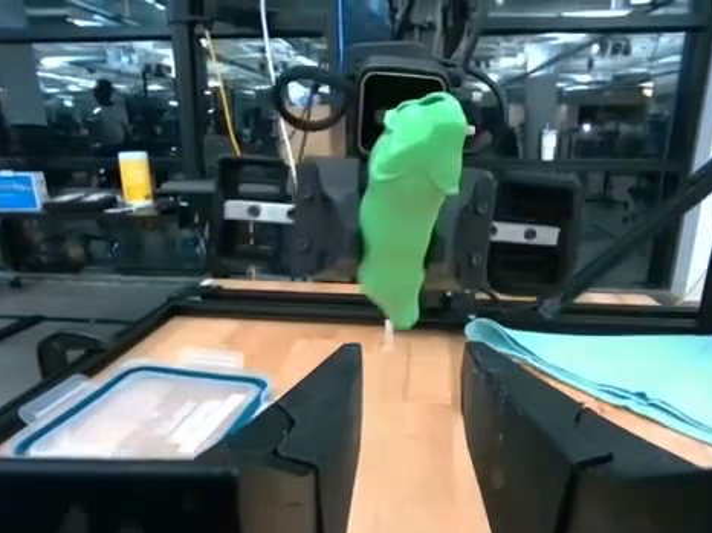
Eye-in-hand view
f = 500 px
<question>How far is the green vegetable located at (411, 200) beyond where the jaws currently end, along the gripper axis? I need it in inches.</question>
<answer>Looks like 2.0 inches.</answer>
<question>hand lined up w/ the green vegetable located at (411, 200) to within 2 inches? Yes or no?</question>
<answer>yes</answer>
